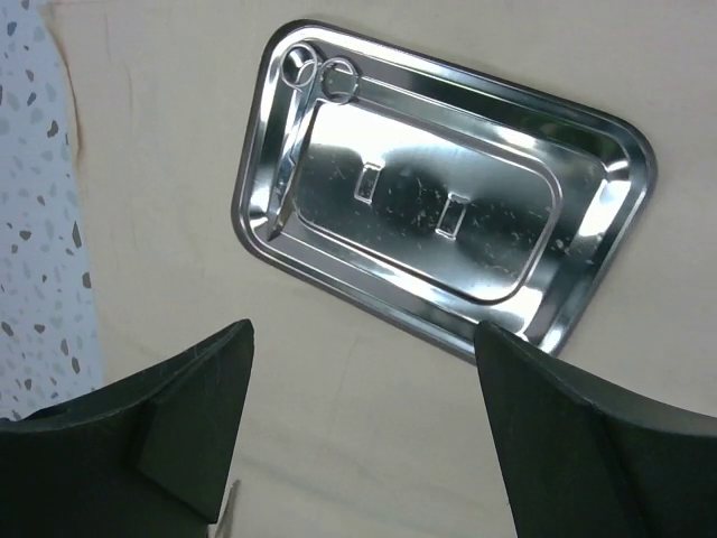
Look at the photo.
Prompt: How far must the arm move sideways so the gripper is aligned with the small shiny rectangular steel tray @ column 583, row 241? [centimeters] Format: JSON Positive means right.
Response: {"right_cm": 12.5}

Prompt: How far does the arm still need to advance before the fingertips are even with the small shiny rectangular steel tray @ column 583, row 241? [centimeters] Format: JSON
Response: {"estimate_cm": 9.5}

